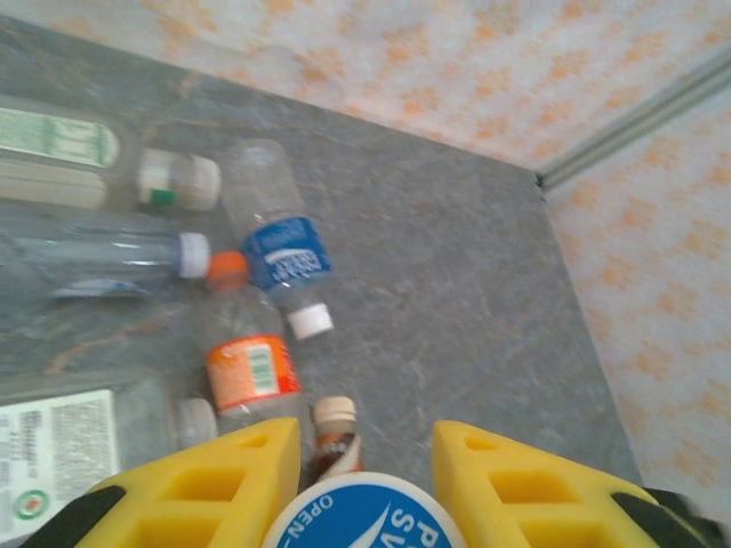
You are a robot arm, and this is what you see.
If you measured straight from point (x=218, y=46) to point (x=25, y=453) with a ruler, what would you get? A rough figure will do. It comes to 372 mm.
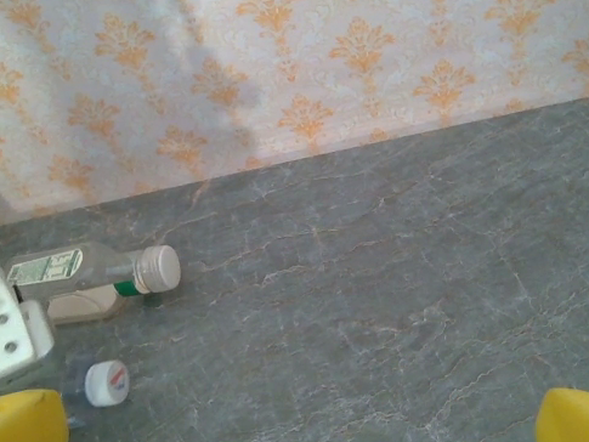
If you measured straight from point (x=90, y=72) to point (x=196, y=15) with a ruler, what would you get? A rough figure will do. It comes to 124 mm.
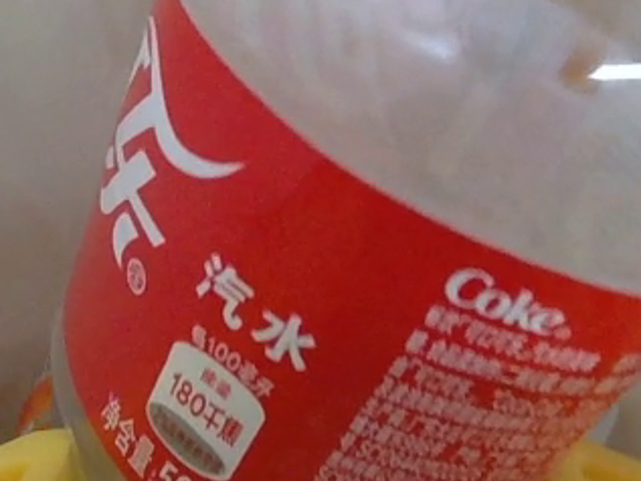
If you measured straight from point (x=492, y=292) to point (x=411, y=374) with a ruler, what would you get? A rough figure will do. It comes to 10 mm.
